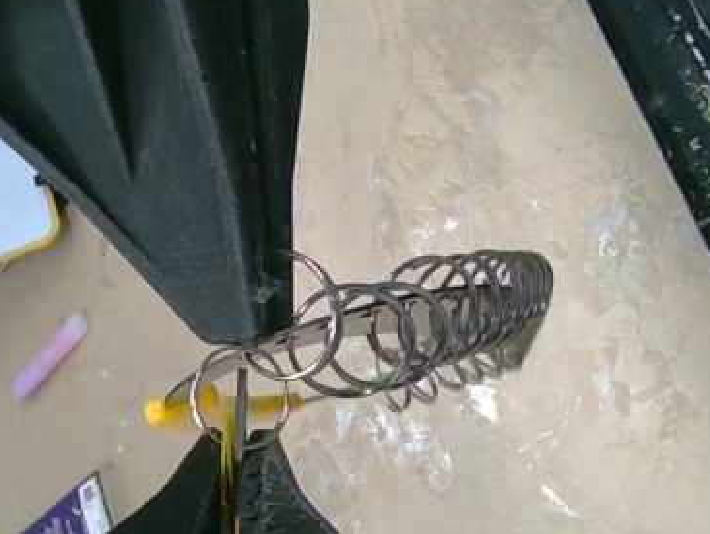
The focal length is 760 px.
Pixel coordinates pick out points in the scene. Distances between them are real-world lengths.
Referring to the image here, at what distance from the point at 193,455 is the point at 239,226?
0.040 meters

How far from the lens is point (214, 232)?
131 mm

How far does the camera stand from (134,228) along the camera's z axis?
0.453 ft

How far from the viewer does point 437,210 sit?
493mm

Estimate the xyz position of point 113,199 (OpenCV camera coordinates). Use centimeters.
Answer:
(-4.5, -1.3, 13.9)

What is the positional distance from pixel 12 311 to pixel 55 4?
697mm

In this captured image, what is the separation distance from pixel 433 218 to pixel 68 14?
14.50 inches

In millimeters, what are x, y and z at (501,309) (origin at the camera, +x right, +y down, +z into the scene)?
(84, 25, 448)

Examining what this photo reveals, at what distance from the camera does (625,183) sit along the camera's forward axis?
42.9 centimetres

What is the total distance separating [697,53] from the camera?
16.61 inches

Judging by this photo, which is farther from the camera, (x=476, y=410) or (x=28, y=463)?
(x=28, y=463)

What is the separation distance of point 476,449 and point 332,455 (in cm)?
10.4

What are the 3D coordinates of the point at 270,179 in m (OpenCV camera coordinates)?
(-0.015, -0.015, 0.135)

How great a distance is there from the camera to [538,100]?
1.535ft

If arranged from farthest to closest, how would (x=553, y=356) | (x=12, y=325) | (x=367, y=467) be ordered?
1. (x=12, y=325)
2. (x=367, y=467)
3. (x=553, y=356)

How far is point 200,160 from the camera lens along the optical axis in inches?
5.14

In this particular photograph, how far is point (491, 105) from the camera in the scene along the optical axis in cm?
48.5

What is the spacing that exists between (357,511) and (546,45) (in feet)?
1.019

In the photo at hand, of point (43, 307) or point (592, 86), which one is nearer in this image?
point (592, 86)

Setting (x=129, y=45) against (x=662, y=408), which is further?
(x=662, y=408)

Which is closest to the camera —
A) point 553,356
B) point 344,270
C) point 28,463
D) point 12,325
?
point 553,356

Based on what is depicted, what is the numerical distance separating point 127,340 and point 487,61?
1.228ft

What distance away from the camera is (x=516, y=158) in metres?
0.469
